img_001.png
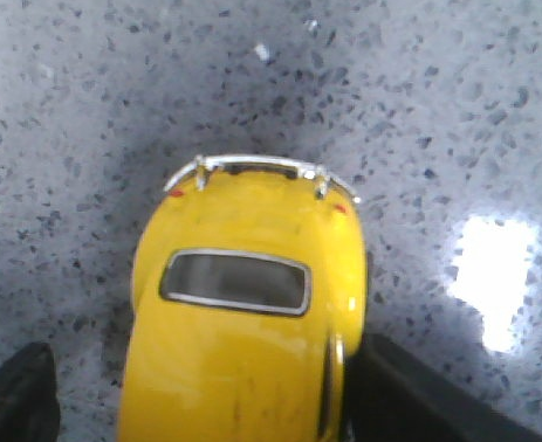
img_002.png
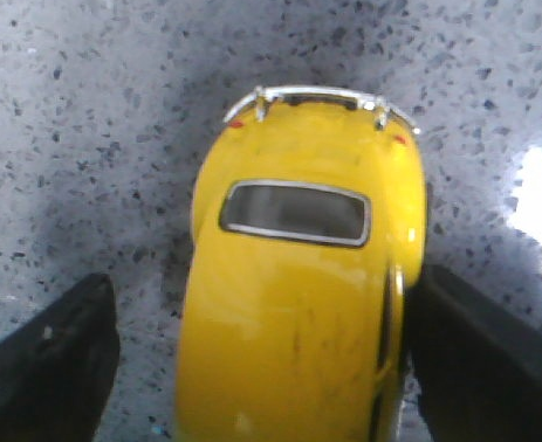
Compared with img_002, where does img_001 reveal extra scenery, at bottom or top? top
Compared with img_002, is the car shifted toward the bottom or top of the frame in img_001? bottom
